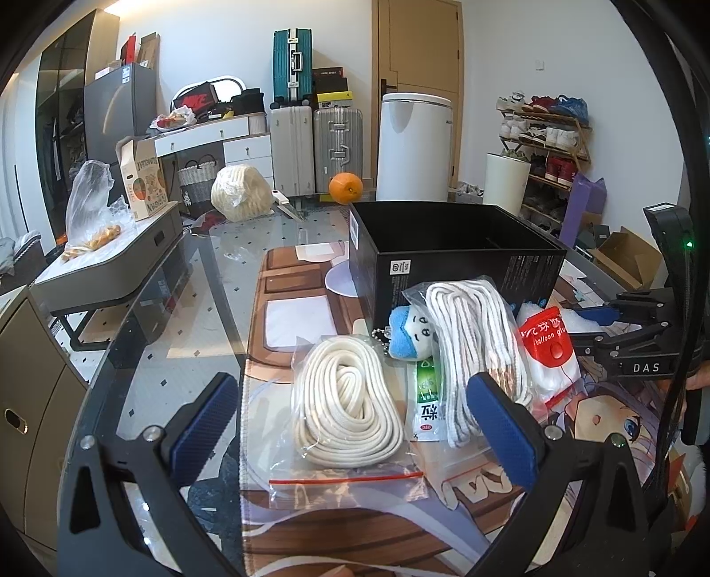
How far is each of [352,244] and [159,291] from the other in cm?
23.7

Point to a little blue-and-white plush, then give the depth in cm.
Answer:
[410,331], 16.5 cm

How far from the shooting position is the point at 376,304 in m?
0.18

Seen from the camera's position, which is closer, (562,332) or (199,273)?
(562,332)

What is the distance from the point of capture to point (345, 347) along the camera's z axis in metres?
0.18

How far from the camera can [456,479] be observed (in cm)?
11.3

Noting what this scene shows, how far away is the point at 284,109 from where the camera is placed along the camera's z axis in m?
1.50

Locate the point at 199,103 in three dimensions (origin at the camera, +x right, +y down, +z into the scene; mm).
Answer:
(-1182, -1476, 1462)

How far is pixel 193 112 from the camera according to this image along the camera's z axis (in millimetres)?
1449

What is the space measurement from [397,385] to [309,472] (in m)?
0.08

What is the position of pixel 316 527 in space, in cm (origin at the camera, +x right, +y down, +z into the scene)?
(-1.8, 11.1, 9.4)

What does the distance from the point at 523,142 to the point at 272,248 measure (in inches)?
72.00

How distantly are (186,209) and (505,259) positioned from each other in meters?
2.33

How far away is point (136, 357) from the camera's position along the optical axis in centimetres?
18.6

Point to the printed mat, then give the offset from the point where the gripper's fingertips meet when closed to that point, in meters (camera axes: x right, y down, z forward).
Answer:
(289, 310), offset (-0.056, -0.021, 0.102)

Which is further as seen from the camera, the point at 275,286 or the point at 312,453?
the point at 275,286

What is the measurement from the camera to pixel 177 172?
1.66 m

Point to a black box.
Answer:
(466, 248)

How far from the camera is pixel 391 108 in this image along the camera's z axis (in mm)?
388

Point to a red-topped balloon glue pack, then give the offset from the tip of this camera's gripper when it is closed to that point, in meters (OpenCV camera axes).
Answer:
(546, 341), offset (0.131, -0.003, 0.019)

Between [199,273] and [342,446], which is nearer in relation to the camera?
[342,446]
